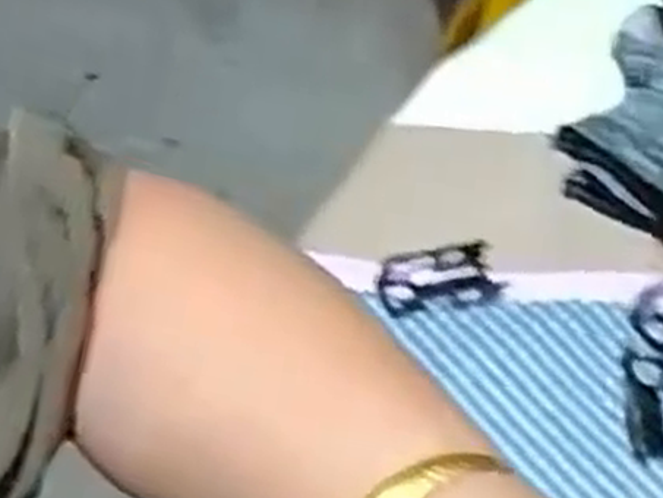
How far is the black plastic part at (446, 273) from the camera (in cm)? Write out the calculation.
Edge pixels: (375, 289), (489, 269)
Real size ~ 3.8 cm
Size in the image = sqrt((489 - 375)**2 + (289 - 269)**2) = 116 px
Focal length ~ 1170 px
Depth = focal length * real size / size in the image = 1170 * 3.8 / 116 = 38.3 cm
